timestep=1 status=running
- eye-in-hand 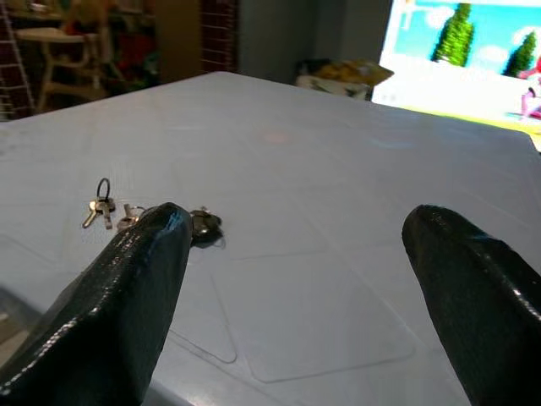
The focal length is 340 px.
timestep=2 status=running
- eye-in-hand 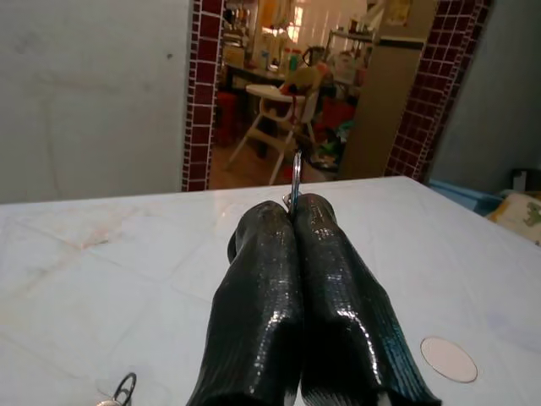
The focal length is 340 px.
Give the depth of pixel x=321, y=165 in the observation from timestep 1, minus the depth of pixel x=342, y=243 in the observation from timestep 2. 40.6 cm.
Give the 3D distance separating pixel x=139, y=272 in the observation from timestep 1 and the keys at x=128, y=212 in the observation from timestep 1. 29.8 cm.
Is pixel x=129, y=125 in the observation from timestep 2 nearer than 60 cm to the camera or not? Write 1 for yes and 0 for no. 0
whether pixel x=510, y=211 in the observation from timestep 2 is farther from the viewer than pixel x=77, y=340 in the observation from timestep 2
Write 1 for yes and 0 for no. 1
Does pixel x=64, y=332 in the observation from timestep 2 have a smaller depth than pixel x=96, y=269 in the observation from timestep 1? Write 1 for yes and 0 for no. 0
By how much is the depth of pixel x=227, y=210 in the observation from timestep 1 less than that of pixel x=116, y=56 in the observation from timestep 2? 45.7 cm.
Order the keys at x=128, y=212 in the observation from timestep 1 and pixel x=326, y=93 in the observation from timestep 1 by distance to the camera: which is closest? The keys at x=128, y=212 in the observation from timestep 1.
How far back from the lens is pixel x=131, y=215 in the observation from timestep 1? 34.0 cm.
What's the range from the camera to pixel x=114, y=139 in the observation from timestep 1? 51.5 cm.
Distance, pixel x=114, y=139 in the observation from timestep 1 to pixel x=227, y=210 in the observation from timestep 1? 26.4 cm.
